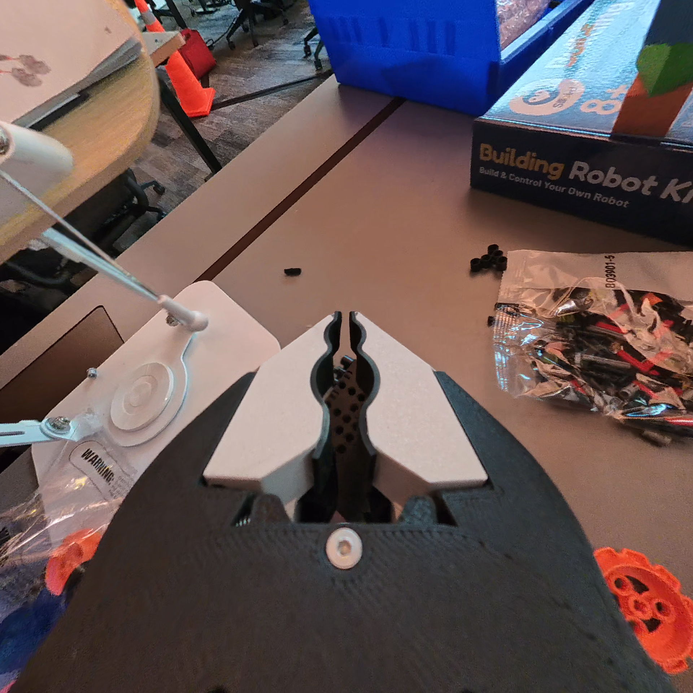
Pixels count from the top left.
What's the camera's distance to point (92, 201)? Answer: 38.6 inches
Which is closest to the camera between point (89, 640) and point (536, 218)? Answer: Point (89, 640)
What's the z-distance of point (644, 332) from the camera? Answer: 6.7 inches
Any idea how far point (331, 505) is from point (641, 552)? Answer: 5.8 inches
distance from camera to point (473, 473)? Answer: 2.6 inches
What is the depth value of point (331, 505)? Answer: 6.1 inches
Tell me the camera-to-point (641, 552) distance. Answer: 5.3 inches
